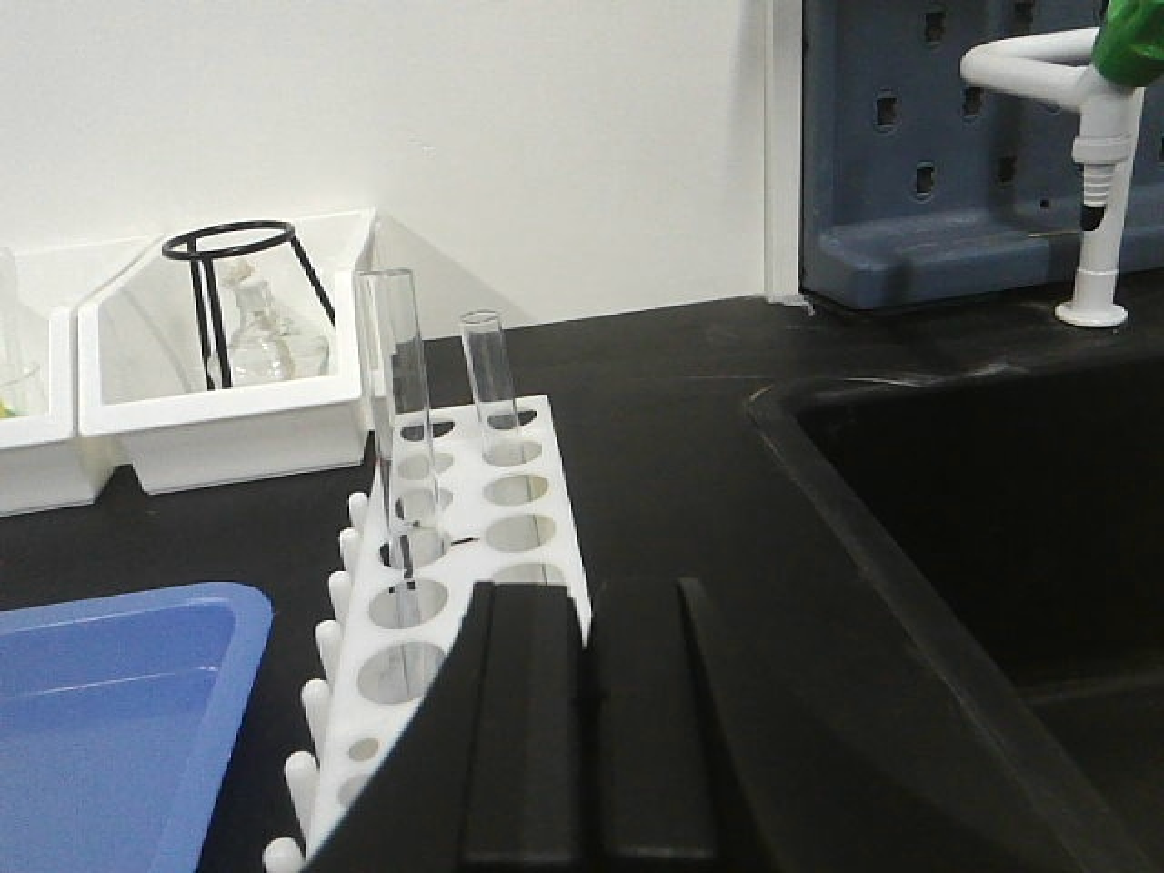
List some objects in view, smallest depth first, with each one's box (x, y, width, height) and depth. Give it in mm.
- clear glass test tube: [358, 269, 88, 324]; 272 mm
- white test tube rack: [264, 396, 327, 477]; 293 mm
- clear glass test tube: [460, 309, 71, 157]; 330 mm
- blue plastic tray: [0, 582, 271, 291]; 369 mm
- white lab faucet: [960, 29, 184, 298]; 452 mm
- white plastic bin: [0, 238, 151, 277]; 522 mm
- white plastic bin: [78, 209, 297, 284]; 561 mm
- clear glass flask: [207, 258, 122, 129]; 588 mm
- black sink: [753, 360, 411, 508]; 624 mm
- blue pegboard drying rack: [802, 0, 362, 309]; 722 mm

